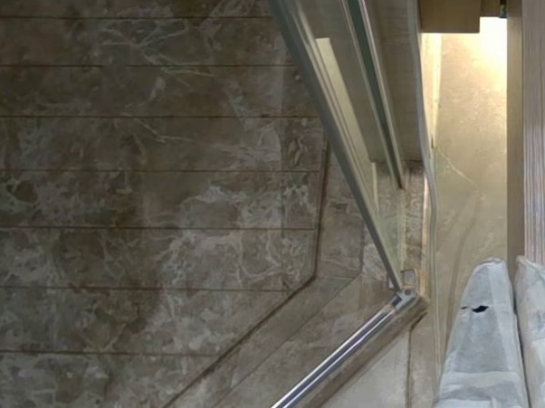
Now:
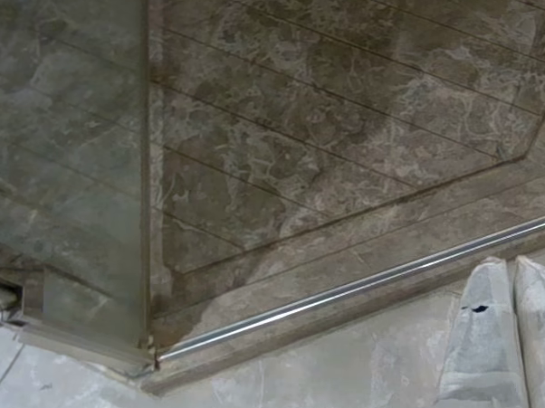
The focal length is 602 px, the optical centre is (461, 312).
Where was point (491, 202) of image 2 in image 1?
[295, 341]
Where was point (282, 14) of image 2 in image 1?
[9, 221]
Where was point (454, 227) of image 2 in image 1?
[267, 383]
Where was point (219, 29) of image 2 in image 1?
out of view
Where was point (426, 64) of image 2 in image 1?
[181, 219]
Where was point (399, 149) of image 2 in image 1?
[184, 321]
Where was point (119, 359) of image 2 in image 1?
out of view
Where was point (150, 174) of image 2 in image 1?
out of view
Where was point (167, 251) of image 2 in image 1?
out of view
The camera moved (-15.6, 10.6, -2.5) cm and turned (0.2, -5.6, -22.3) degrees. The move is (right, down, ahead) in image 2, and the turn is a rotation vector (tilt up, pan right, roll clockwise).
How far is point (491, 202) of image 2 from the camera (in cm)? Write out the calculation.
Same point in image 1: (295, 341)
Lens distortion: small
Without the rotation = (295, 341) rotated by (-0.2, 5.6, 22.3) degrees = (356, 290)
Shift in x = 356 - 491 = -135 px
Pixels from centre = 356 - 461 = -105 px
Depth = (focal length * move right - pixels from centre * move ahead) / shift = (602 * (-15.6) - (-105) * (-2.5)) / (-135) = (-9391.2 - 262.5) / (-135) = -9653.7 / (-135) = 71.5 cm
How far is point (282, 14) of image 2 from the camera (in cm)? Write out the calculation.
Same point in image 1: (9, 221)
Lens distortion: small
Without the rotation = (9, 221) rotated by (-0.2, 5.6, 22.3) degrees = (156, 85)
Shift in x = 156 - 282 = -126 px
Pixels from centre = 156 - 461 = -305 px
Depth = (focal length * move right - pixels from centre * move ahead) / shift = (602 * (-15.6) - (-305) * (-2.5)) / (-126) = (-9391.2 - 762.5) / (-126) = -10153.7 / (-126) = 80.6 cm
